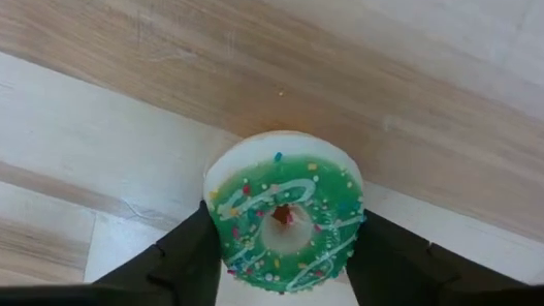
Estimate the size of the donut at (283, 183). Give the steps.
Physical span: about 3.9 cm
Edges: (217, 232), (363, 187)
Span in pixels = sqrt((363 - 217)^2 + (232 - 187)^2) = 153 px
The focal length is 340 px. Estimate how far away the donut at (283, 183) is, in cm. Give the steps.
Distance from the camera = focal length * physical span / span in pixels = 340 * 3.9 / 153 = 8.7 cm
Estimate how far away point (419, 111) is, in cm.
9.2
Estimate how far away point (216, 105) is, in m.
0.092
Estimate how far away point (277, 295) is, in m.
0.133
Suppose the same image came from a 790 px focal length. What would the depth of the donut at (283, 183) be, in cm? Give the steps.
Distance from the camera = focal length * physical span / span in pixels = 790 * 3.9 / 153 = 20.1 cm
